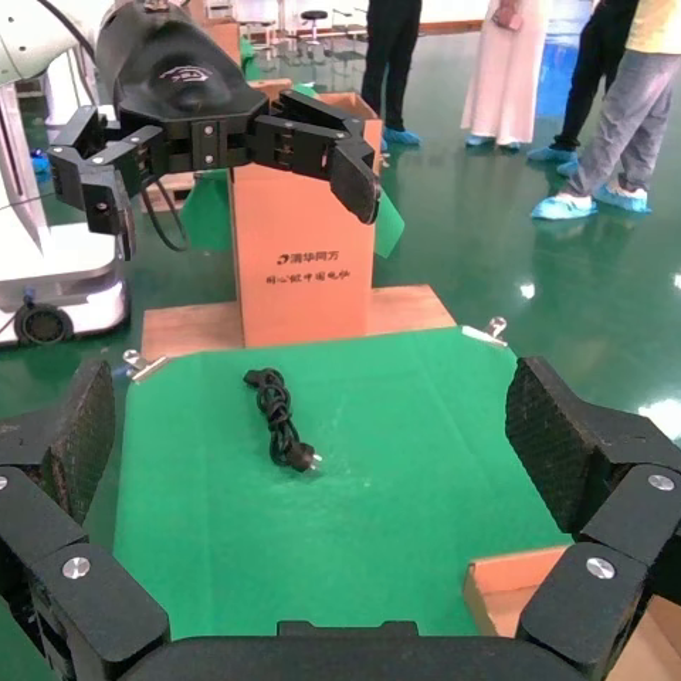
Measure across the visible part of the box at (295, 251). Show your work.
True span ≈ 40.1 cm
Edge pixels: (236, 257), (373, 245)
Span in the image = √((373 - 236)² + (257 - 245)²) = 138 px
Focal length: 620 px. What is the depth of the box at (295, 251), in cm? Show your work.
Distance from the camera = focal length · true span / span in the image = 620 · 40.1 / 138 = 180.2 cm
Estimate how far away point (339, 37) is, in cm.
566.2
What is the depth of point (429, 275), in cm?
264.4
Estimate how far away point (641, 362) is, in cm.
209.3
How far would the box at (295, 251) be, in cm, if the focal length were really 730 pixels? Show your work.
Distance from the camera = focal length · true span / span in the image = 730 · 40.1 / 138 = 212.1 cm
